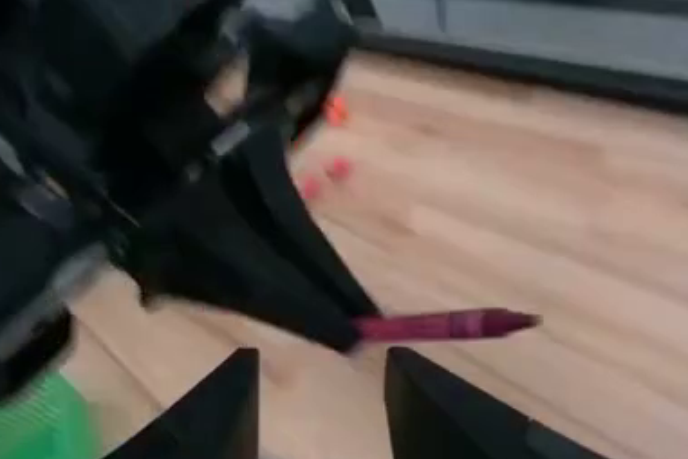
Laterally, the maroon crayon at (475, 324) lies away from the gripper tips by 4.3 cm to the right.
From the lens, the maroon crayon at (475, 324) is about 15.4 cm away.
